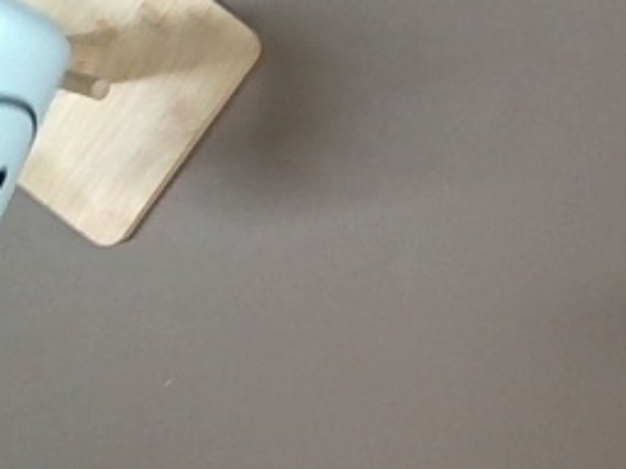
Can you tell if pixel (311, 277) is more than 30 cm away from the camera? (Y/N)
Y
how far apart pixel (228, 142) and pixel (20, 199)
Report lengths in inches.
5.4 in
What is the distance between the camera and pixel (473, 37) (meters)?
0.551 m
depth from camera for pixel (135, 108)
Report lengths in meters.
0.591 m
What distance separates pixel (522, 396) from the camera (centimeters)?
56.4 cm
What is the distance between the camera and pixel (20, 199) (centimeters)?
62.5 cm
